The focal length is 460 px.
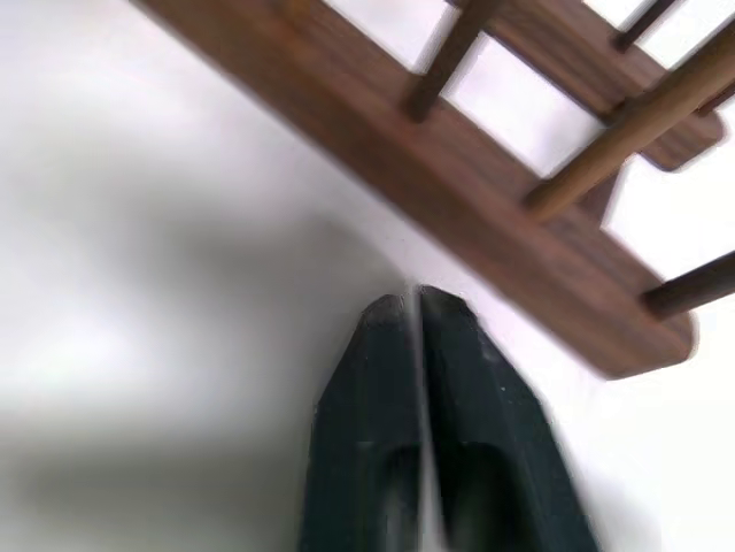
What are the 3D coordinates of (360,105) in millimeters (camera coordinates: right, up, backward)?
(0, 38, -101)

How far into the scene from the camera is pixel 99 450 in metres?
0.074

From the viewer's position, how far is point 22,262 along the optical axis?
8.1 centimetres

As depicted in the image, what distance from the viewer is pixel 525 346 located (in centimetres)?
11.6

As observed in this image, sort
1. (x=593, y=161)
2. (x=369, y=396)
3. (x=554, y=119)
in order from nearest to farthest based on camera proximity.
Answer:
(x=369, y=396), (x=593, y=161), (x=554, y=119)

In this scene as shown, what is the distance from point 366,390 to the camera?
0.208 ft

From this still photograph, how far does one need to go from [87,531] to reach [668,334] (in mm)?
122

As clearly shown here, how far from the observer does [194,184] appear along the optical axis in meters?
0.098

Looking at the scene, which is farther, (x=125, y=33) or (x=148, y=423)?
(x=125, y=33)

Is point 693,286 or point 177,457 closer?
point 177,457

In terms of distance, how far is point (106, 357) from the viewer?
0.263 feet

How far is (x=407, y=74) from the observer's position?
0.107 metres

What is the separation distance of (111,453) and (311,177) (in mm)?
70

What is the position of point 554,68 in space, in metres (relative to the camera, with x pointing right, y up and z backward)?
(0.069, 0.075, -0.162)

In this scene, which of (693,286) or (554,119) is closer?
(693,286)

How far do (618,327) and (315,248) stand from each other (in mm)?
72

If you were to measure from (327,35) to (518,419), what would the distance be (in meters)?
0.090

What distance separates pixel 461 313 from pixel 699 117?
13.7cm

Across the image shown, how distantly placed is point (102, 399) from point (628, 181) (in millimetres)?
166

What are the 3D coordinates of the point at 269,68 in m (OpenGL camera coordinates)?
(-0.021, 0.049, -0.106)

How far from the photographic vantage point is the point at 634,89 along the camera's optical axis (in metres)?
0.155

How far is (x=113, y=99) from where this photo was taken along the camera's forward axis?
99 millimetres

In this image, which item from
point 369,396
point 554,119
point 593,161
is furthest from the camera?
point 554,119
